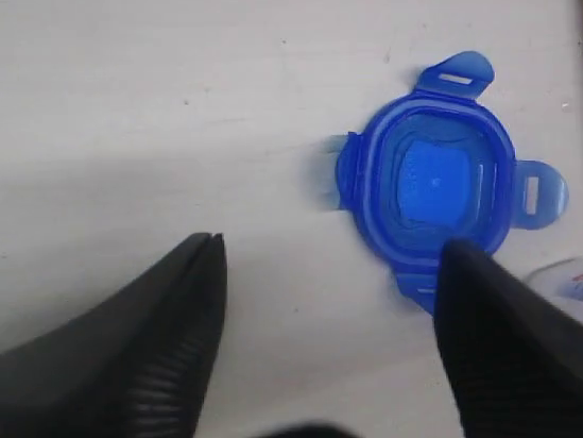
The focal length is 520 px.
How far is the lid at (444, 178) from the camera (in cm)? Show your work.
Real size: about 8.6 cm
Edge pixels: (388, 103), (497, 249)
Size in pixels = sqrt((497 - 388)^2 + (249 - 103)^2) = 182 px
Distance from the camera = focal length * real size / size in pixels = 520 * 8.6 / 182 = 24.6 cm
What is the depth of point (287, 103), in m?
0.221
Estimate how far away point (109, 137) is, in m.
0.199
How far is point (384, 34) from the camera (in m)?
0.240
